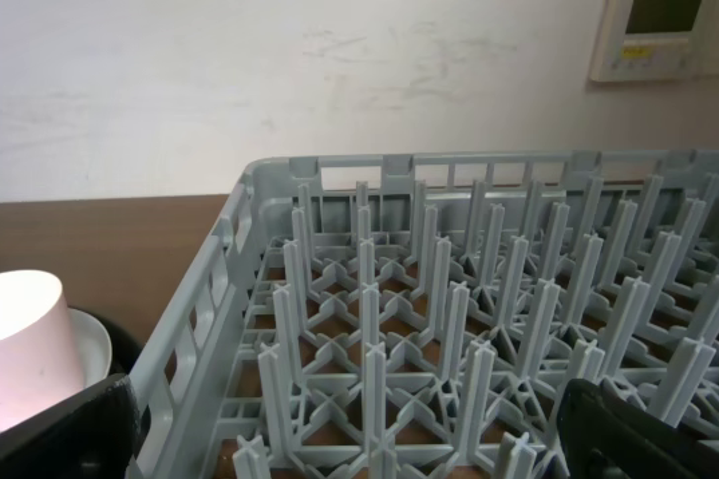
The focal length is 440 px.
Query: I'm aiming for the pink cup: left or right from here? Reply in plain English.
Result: Aligning the TCP with the pink cup requires a shift to the left.
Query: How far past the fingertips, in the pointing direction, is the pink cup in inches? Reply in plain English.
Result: The along-axis distance from the fingertips to the pink cup works out to 4.6 in.
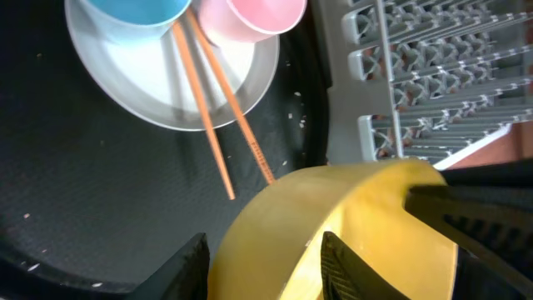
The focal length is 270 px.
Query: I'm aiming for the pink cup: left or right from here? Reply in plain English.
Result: Aligning the TCP with the pink cup requires a shift to the left.
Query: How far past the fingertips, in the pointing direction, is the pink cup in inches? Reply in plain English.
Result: The along-axis distance from the fingertips to the pink cup works out to 5.9 in.
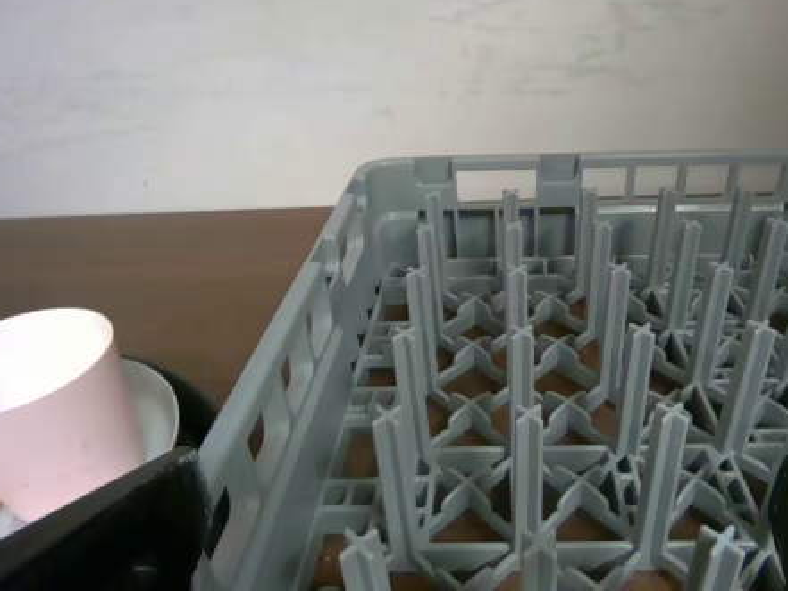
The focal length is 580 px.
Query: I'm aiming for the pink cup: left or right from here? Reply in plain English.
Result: Aligning the TCP with the pink cup requires a shift to the left.
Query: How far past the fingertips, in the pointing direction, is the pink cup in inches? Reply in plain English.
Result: The along-axis distance from the fingertips to the pink cup works out to 4.5 in.
